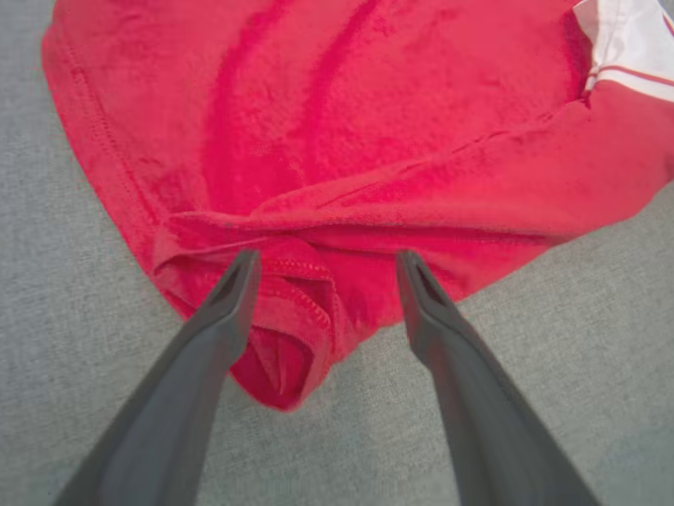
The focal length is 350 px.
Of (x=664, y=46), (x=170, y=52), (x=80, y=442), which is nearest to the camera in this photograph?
(x=80, y=442)

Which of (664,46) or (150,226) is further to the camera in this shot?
(664,46)

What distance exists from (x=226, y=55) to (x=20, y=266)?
0.445ft

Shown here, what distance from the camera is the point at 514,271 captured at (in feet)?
0.570

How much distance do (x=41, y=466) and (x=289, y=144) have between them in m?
0.167

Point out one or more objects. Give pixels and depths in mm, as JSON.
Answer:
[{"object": "long rolled ridge", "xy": [416, 204], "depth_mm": 155}]

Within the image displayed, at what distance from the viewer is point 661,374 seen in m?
0.186

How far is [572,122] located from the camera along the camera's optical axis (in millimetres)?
195

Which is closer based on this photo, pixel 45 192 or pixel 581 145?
pixel 45 192

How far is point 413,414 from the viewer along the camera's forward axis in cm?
15.2

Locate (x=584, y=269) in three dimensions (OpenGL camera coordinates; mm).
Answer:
(132, -9, -186)

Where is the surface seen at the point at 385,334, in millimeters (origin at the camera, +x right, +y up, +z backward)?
(22, -37, -157)

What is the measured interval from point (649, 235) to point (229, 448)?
25.0 cm

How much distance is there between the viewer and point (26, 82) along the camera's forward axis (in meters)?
0.149

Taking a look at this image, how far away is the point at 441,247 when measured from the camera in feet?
0.533

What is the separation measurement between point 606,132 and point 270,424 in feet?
0.760

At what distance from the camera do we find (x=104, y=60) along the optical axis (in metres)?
0.154

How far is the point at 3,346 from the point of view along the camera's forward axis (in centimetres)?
12.4
